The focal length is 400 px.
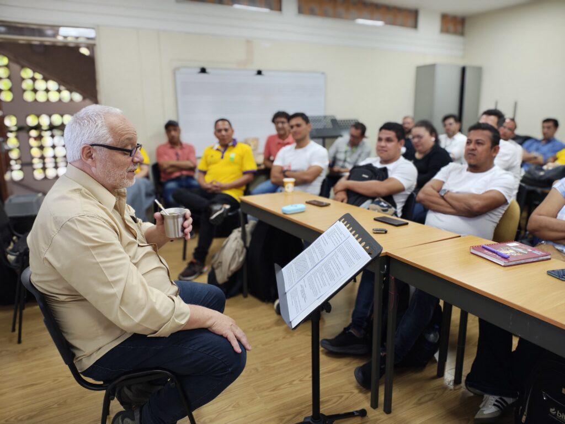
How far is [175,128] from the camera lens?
454 cm

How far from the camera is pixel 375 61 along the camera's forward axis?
628 centimetres

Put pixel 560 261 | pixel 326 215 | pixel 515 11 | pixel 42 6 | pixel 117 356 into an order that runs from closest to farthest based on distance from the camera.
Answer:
pixel 117 356
pixel 560 261
pixel 326 215
pixel 42 6
pixel 515 11

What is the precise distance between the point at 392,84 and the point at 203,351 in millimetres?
6138

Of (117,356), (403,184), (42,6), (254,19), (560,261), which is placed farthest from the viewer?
(254,19)

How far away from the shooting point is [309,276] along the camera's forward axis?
1303 mm

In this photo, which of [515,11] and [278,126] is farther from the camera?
[515,11]

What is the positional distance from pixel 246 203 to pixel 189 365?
63.2 inches

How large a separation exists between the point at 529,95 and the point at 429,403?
6208mm

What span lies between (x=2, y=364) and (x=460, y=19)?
7.87 metres

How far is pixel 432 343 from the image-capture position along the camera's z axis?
201cm

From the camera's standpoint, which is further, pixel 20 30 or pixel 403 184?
pixel 20 30

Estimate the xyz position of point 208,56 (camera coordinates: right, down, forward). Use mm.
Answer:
(-930, -1946, 5023)

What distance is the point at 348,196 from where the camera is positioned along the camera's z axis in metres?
2.86

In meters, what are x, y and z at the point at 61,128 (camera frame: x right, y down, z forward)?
(-2.62, -0.98, 4.75)

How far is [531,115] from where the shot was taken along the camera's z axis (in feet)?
20.8

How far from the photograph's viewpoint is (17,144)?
4625mm

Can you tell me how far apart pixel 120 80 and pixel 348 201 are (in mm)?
3281

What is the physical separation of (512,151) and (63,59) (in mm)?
4901

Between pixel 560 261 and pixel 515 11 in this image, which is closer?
pixel 560 261

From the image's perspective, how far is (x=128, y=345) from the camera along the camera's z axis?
4.05 ft

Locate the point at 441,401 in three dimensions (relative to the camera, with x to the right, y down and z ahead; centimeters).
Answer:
(71, 85, 180)

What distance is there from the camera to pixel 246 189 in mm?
4160
